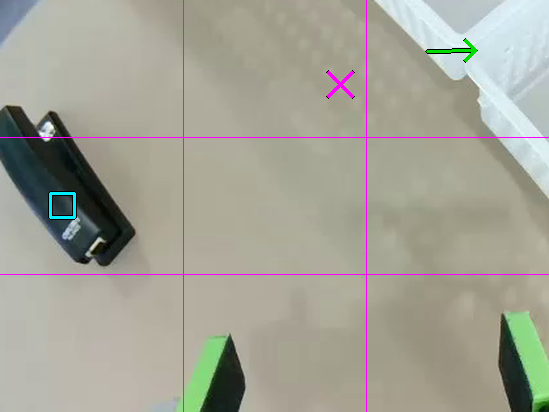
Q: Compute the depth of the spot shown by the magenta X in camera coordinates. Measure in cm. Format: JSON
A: {"answer_cm": 25.7}
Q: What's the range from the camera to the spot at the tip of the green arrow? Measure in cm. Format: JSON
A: {"answer_cm": 16.6}
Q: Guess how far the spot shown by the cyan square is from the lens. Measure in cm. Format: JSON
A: {"answer_cm": 26.1}
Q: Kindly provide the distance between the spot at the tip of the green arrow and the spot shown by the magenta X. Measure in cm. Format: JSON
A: {"answer_cm": 10.0}
